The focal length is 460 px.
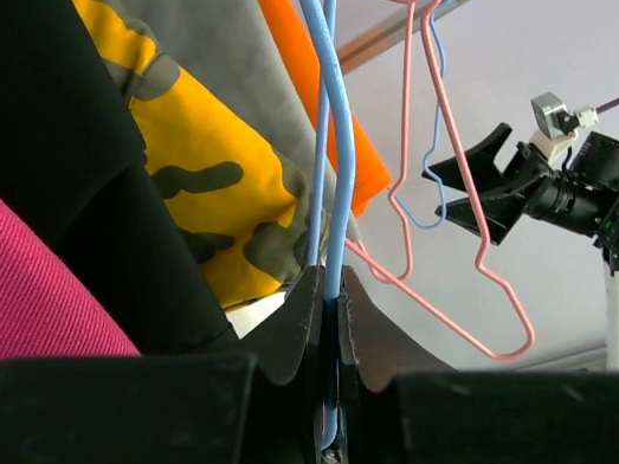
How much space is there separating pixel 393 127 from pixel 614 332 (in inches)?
19.42

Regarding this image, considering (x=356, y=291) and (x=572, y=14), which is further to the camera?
(x=572, y=14)

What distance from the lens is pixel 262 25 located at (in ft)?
1.14

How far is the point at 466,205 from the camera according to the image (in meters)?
0.51

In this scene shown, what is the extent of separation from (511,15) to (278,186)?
23.75 inches

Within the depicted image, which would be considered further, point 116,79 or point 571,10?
point 571,10

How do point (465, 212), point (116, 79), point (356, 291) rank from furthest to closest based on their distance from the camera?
point (465, 212), point (116, 79), point (356, 291)

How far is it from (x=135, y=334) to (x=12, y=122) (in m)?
0.11

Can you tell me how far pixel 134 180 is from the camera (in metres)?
0.20

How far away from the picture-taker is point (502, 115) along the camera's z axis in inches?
29.20

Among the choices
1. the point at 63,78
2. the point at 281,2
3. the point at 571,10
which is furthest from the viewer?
the point at 571,10

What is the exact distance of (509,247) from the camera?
2.920 ft

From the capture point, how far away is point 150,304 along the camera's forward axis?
0.721 feet

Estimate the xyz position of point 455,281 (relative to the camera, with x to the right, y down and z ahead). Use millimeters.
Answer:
(303, 102, 954)

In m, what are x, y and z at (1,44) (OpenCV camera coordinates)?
(-0.111, -0.068, 0.168)

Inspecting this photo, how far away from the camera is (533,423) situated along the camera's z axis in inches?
1.21

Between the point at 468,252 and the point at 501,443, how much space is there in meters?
0.94

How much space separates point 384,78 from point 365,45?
0.17 metres

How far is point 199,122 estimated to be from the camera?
0.26 meters

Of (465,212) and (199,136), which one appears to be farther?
(465,212)

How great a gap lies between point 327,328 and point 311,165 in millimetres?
280

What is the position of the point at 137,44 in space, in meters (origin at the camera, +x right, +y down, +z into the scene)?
(-0.092, -0.101, 0.246)

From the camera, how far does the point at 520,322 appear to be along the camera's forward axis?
3.110 feet
